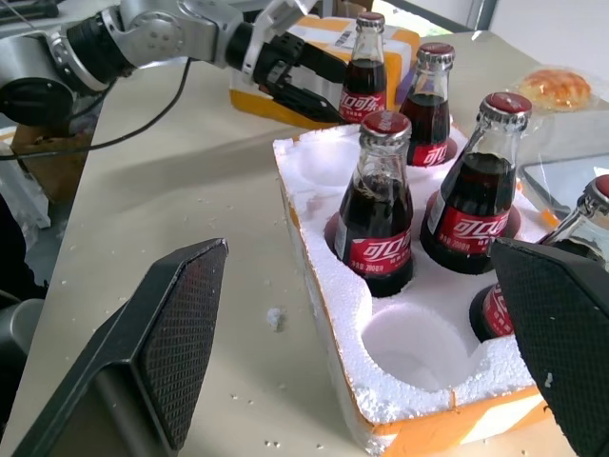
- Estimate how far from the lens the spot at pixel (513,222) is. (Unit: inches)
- 10.3 in.
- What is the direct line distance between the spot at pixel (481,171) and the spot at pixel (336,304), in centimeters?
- 12.2 cm.
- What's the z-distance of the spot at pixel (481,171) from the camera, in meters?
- 0.232 m.
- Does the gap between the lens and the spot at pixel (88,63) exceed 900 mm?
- Nope.
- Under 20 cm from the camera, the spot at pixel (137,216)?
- Nope.
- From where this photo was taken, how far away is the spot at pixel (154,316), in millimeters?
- 63 mm.
